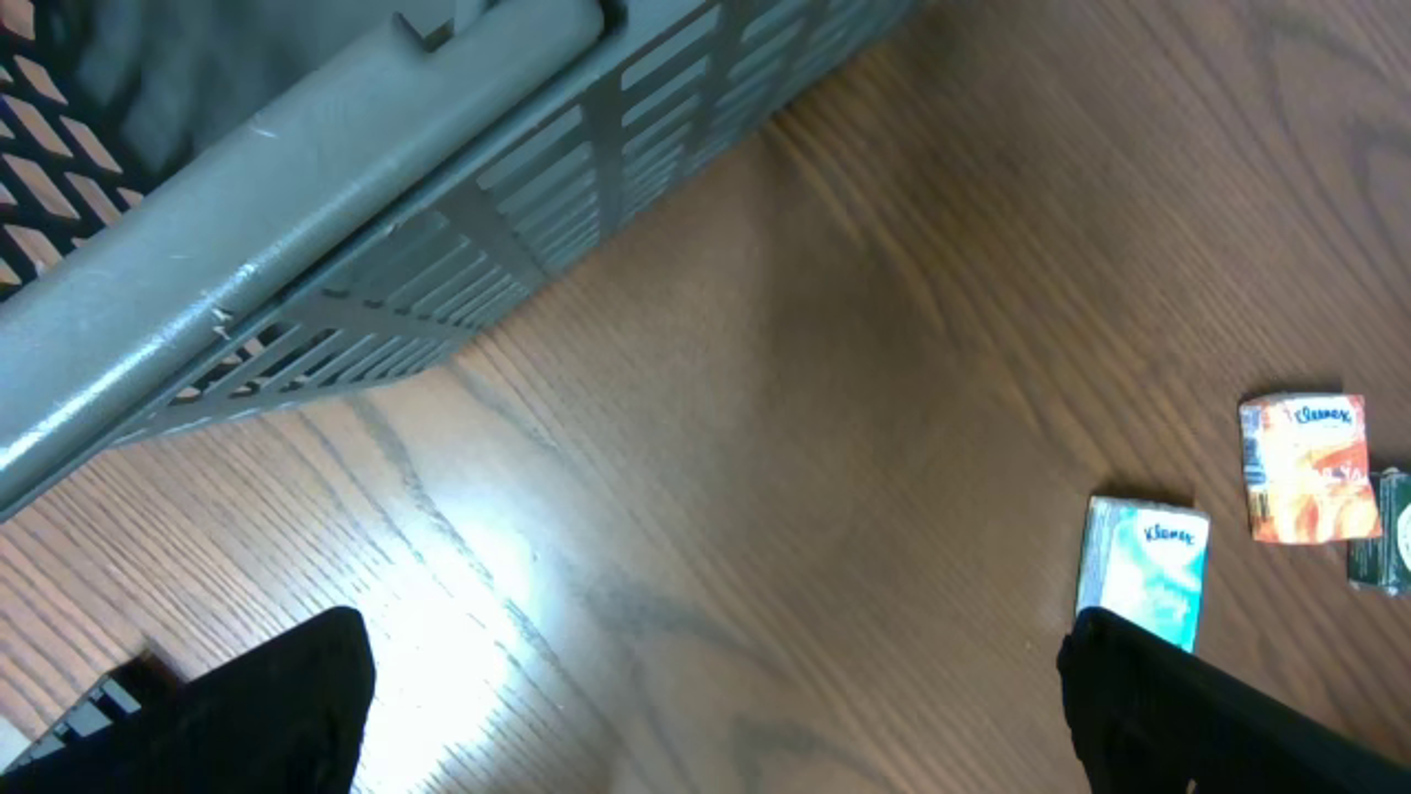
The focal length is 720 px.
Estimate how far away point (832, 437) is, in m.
0.36
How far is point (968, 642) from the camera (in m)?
0.37
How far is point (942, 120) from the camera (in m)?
0.37
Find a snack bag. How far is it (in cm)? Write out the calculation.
Location: (1306, 428)
Opposite edges: (1301, 395), (1316, 542)
Size in the image = √((1316 - 1301)² + (542 - 395)²) = 148 px
Actual size ≈ 7.4 cm
Depth = focal length × actual size / size in the image = 720 × 7.4 / 148 = 36.0 cm
